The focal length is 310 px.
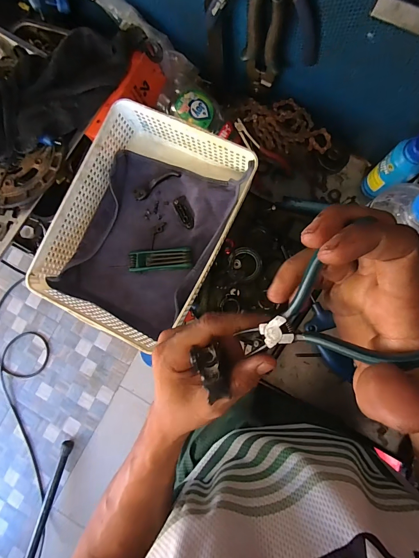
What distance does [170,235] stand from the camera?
53.5cm

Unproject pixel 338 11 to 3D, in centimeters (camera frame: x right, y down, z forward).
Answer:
(14.1, -29.5, 34.2)

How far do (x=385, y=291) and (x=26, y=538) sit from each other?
189.1cm

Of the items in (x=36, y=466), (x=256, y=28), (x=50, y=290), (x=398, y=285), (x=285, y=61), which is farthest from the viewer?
(x=36, y=466)

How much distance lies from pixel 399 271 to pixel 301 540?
21.7 cm

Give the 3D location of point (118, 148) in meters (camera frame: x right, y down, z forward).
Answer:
(-0.154, -0.221, 0.526)

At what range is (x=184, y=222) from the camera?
52.7 cm

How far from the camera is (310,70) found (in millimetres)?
436

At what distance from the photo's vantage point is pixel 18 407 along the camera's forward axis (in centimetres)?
143.2

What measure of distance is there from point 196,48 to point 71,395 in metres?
1.413

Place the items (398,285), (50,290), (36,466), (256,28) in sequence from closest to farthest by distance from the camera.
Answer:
(398,285) → (256,28) → (50,290) → (36,466)

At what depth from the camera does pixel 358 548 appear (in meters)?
0.204

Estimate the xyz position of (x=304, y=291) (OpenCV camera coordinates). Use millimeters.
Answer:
(59, 8, 194)

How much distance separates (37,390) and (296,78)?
1575 millimetres

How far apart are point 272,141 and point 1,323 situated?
1.518 meters

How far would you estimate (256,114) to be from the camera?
52.3cm

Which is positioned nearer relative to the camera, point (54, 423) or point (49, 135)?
point (49, 135)

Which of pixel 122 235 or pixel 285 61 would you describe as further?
pixel 122 235

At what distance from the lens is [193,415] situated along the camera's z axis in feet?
0.825

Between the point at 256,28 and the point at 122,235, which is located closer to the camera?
the point at 256,28

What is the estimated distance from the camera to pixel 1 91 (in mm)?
449

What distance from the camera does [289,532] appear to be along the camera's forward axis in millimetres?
246

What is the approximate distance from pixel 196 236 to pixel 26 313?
50.82 inches
